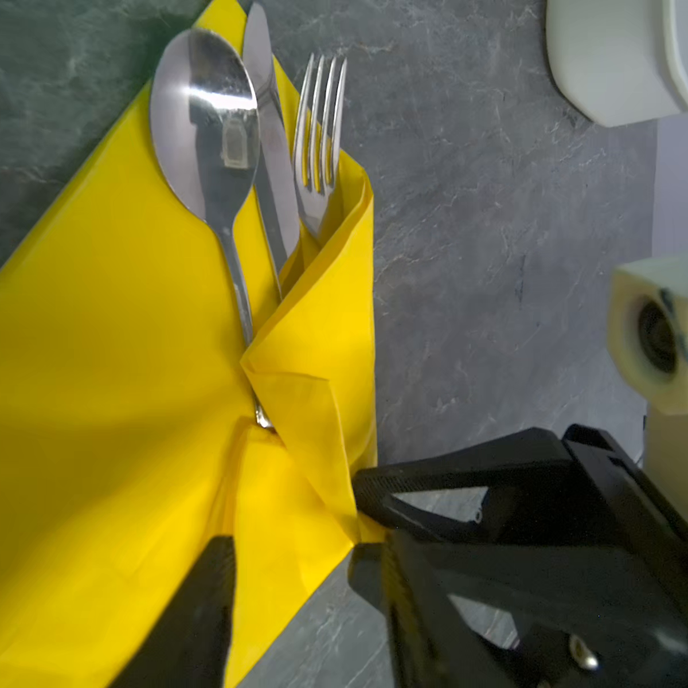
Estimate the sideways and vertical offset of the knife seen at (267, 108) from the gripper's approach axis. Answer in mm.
In the end effector's frame, pointing the fingers straight at the knife seen at (267, 108) calls for a shift of 10 mm to the left and 94 mm up.
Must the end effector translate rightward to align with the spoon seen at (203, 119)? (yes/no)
no
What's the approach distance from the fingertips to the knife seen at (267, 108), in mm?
About 89 mm.
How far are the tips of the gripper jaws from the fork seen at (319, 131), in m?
I estimate 0.136 m.
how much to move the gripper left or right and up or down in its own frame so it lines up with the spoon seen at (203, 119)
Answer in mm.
Move the gripper 26 mm to the left and 90 mm up.
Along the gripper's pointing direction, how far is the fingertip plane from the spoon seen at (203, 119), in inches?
About 2.5 in, forward only.
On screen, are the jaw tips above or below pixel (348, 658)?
The jaw tips appear above pixel (348, 658) in the picture.
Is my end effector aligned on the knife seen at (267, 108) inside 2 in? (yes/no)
no
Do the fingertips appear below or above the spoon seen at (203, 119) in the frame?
The fingertips appear below the spoon seen at (203, 119) in the frame.
